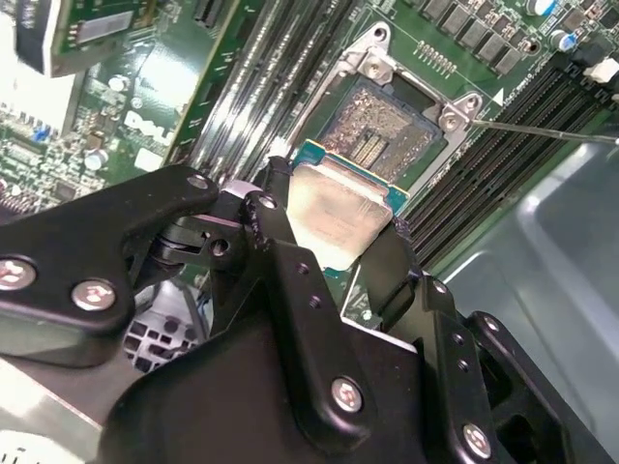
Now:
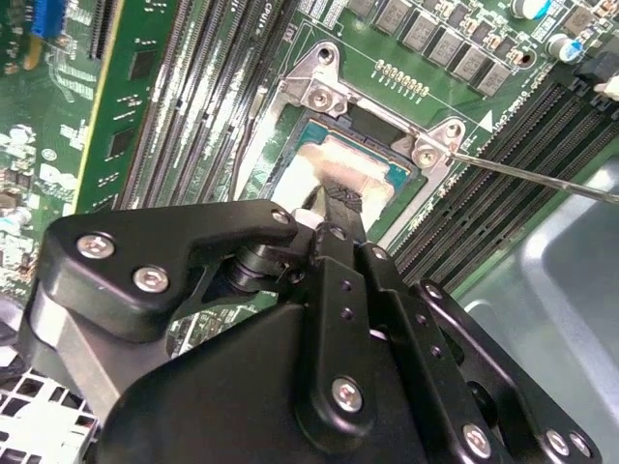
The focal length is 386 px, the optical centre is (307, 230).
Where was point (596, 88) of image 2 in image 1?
[584, 72]
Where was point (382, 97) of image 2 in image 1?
[419, 71]
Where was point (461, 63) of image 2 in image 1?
[485, 47]
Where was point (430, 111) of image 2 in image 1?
[456, 85]
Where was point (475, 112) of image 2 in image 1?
[490, 89]
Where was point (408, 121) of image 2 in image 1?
[438, 92]
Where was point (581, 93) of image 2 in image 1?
[574, 75]
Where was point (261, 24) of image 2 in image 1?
[333, 5]
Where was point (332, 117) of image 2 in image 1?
[378, 85]
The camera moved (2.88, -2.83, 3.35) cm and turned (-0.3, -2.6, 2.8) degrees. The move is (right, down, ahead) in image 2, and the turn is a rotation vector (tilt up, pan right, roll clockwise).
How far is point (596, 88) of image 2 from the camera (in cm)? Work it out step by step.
Same point in image 1: (584, 72)
Lens distortion: small
Without the rotation = (584, 72) rotated by (0.3, 2.6, -2.8) degrees = (604, 50)
Parallax in y = 50 - 88 = -38 px
Pixels from centre = 50 - 230 = -180 px
Depth = (focal length * move down - pixels from centre * move ahead) / parallax = (386 * (-2.83) - (-180) * 3.35) / (-38) = (-1092.38 - (-603)) / (-38) = -489.38 / (-38) = 12.9 cm
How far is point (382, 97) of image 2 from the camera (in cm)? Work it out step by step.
Same point in image 1: (419, 71)
Lens distortion: small
Without the rotation = (419, 71) rotated by (0.3, 2.6, -2.8) degrees = (430, 61)
Parallax in x = 430 - 382 = 48 px
Pixels from centre = 430 - 307 = 123 px
Depth = (focal length * move right - pixels from centre * move ahead) / parallax = (386 * 2.88 - 123 * 3.35) / 48 = (1111.68 - 412.05) / 48 = 699.63 / 48 = 14.6 cm
